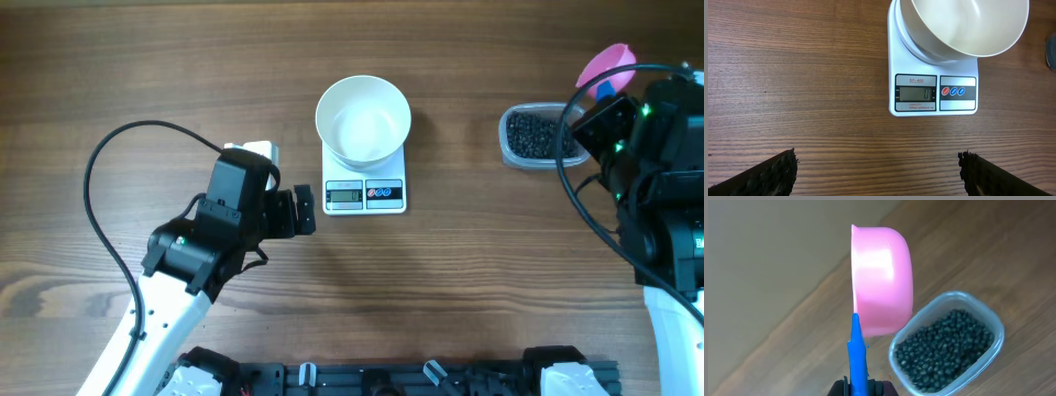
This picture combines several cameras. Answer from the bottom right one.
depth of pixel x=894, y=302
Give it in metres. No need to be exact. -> 0.13m
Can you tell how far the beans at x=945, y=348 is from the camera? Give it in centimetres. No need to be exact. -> 38cm
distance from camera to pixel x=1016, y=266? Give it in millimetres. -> 438mm
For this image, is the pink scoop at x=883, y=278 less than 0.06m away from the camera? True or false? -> false
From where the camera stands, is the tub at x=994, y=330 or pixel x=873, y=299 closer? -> pixel x=873, y=299
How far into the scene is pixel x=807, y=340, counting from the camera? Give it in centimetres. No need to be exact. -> 58cm
